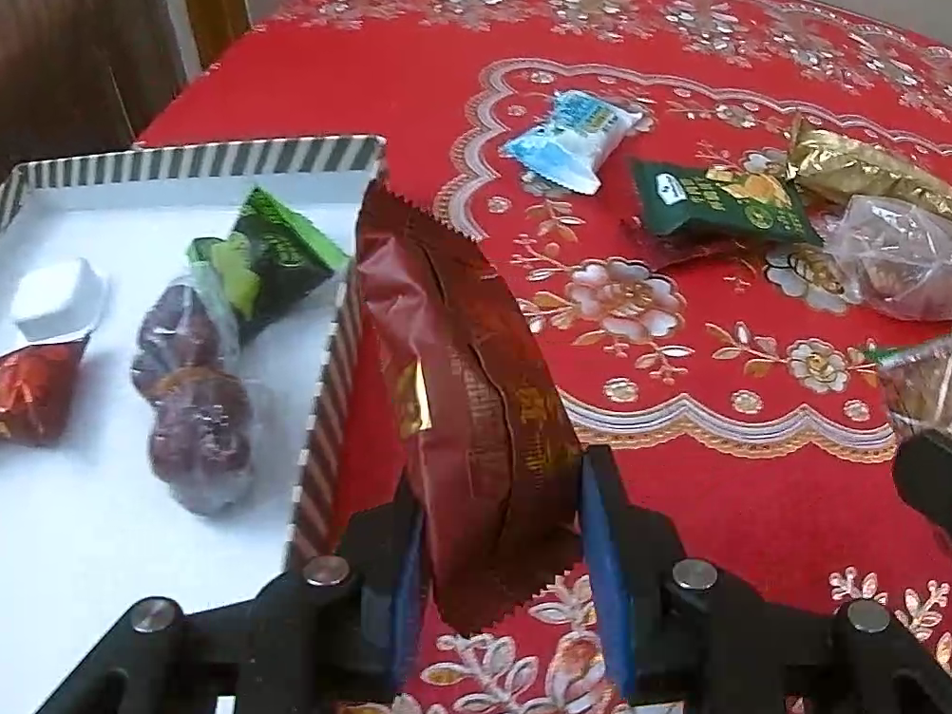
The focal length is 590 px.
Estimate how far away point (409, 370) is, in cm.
9.6
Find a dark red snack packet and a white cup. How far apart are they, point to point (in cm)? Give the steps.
Dark red snack packet: at (466, 375), depth ~ 9.6 cm
White cup: at (57, 299), depth ~ 19.8 cm
Offset in the image plane ~ 18.8 cm
Depth offset = 19.8 - 9.6 = 10.2 cm
Straight-line distance = sqrt(offset in the image plane**2 + depth offset**2) = sqrt(18.8**2 + 10.2**2) = 21.4 cm
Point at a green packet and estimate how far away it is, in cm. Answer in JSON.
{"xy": [271, 261], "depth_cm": 19.8}
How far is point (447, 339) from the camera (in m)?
0.098
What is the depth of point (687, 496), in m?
0.180
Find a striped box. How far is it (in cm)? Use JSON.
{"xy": [323, 413], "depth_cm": 16.2}
